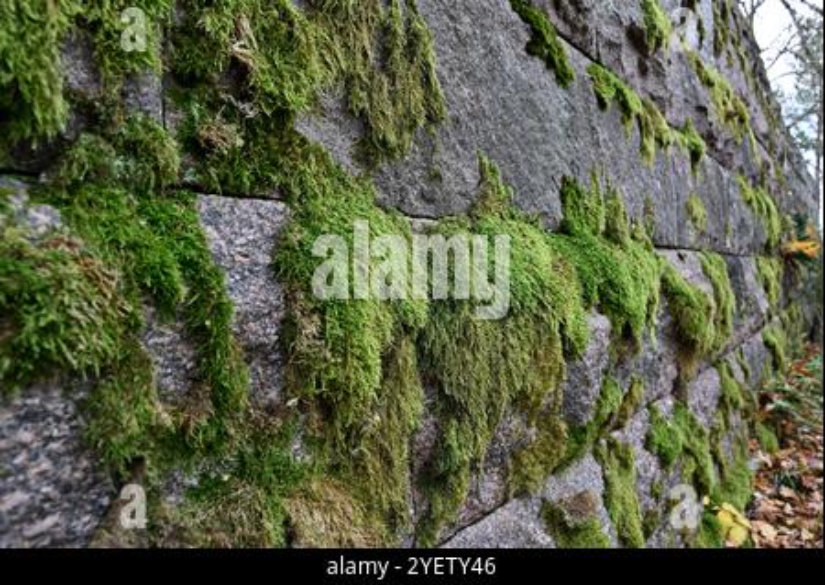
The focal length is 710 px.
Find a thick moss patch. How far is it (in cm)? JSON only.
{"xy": [644, 118], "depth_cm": 179.1}
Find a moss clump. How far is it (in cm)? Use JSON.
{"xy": [499, 356], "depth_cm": 110.0}
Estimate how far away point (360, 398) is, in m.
0.89
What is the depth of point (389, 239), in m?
0.98
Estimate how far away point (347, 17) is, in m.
0.96
